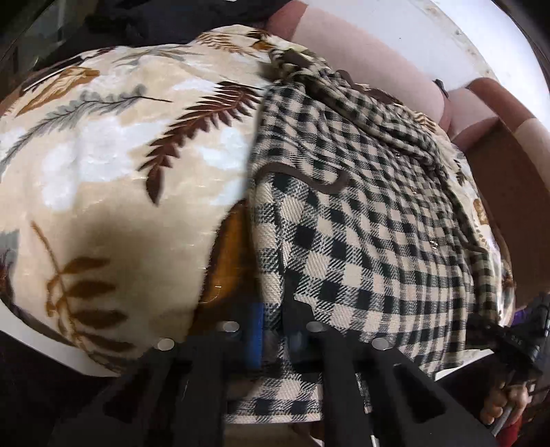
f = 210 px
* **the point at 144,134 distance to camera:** 13.8 cm
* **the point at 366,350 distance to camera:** 6.3 cm
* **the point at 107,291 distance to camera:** 9.1 cm
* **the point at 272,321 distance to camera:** 9.6 cm
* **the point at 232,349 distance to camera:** 6.6 cm
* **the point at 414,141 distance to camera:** 30.3 cm
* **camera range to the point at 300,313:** 8.9 cm
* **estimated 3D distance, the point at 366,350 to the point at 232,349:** 4.9 cm
